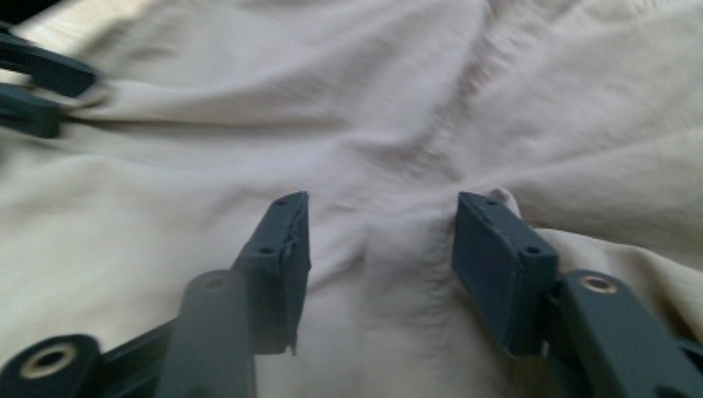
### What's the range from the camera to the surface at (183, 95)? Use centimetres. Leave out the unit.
19.7

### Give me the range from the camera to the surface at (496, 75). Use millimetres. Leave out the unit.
167

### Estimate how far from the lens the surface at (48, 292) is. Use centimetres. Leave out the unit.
16.2

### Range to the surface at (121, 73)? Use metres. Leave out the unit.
0.242

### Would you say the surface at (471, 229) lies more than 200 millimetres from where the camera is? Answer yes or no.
No

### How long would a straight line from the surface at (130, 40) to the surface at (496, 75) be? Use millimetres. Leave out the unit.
244

